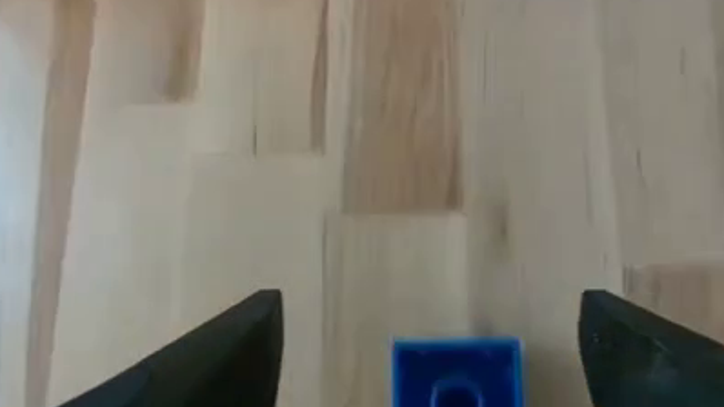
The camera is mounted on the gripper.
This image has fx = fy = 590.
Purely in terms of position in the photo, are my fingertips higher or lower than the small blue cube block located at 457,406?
higher

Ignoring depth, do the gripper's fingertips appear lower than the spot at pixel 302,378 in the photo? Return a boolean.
false

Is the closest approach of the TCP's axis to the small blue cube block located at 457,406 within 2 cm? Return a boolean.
false

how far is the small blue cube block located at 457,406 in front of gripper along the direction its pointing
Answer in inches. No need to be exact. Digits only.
1

